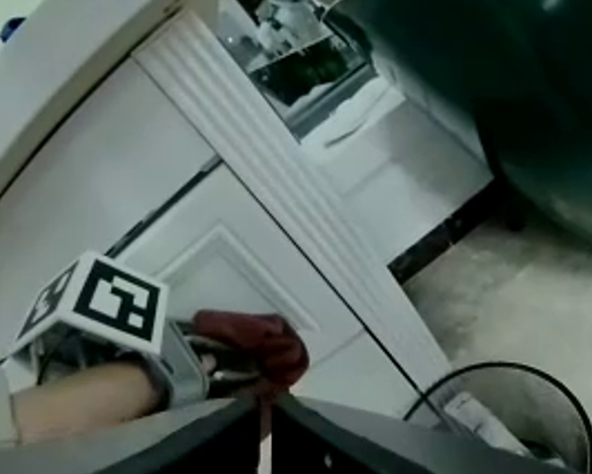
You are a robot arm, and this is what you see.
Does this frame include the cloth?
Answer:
Yes
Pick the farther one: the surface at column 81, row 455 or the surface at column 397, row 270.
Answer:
The surface at column 397, row 270
